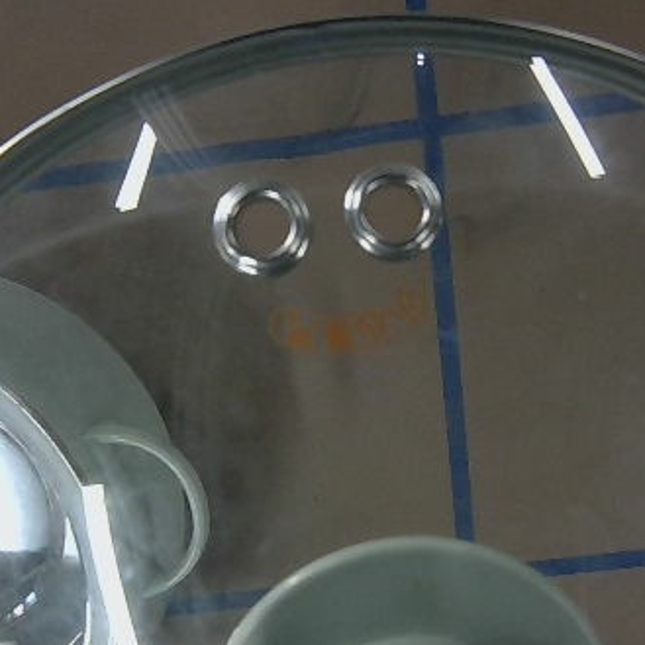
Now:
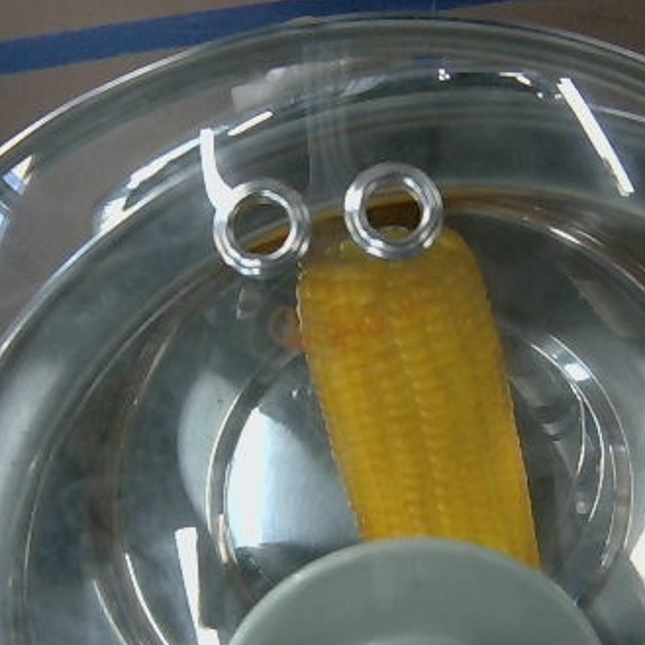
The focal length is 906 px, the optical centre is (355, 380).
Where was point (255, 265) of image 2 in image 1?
moved
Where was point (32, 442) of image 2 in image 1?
out of view
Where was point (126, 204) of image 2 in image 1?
out of view
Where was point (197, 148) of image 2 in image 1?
out of view
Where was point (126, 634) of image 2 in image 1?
out of view
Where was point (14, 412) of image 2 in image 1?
out of view
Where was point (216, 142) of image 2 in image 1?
out of view
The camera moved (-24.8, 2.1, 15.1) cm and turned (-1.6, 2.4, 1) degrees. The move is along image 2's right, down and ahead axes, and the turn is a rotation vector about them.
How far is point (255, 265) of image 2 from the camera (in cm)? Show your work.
In image 1: it moved, so can't triangulate
Depth ≈ 19.6 cm
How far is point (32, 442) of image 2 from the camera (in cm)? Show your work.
In image 1: out of view, so can't triangulate
Depth ≈ 19.9 cm
